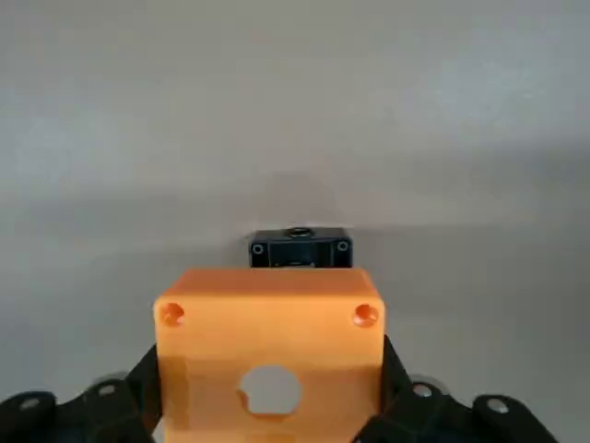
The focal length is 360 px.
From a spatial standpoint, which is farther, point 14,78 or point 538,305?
point 538,305

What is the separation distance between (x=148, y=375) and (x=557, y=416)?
0.35m

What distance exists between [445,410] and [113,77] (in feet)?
0.90

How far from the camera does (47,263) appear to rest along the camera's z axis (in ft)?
0.91

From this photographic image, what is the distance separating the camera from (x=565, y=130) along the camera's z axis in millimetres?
255

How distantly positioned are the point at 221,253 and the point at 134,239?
0.223 feet

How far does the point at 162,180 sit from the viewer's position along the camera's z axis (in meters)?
0.26

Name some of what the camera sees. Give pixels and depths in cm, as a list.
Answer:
- square orange plastic button box [269, 349]: 11.8 cm

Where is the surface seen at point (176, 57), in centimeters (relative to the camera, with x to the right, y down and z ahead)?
(-8.3, -11.7, 24.6)

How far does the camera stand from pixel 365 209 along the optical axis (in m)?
0.27

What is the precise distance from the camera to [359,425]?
0.398ft

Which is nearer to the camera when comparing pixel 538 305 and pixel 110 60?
pixel 110 60

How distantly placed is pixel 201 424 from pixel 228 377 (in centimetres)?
2.0

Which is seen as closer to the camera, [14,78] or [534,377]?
[14,78]

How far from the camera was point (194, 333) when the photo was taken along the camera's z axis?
117mm

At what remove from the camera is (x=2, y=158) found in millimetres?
260

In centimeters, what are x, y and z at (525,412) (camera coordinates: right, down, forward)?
(5.8, 4.7, 9.0)

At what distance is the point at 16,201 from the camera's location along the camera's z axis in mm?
267
